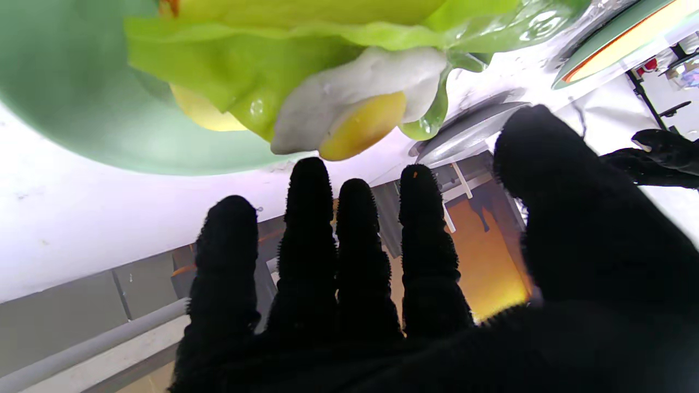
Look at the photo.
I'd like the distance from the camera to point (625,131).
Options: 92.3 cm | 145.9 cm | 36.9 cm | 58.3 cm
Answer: 145.9 cm
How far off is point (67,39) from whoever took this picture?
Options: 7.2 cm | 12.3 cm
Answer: 7.2 cm
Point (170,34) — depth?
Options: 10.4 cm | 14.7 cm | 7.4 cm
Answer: 7.4 cm
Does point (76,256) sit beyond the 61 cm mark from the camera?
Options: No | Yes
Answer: No
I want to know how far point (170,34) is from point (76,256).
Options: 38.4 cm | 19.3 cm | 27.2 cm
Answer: 27.2 cm
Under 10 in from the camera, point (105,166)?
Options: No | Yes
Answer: Yes
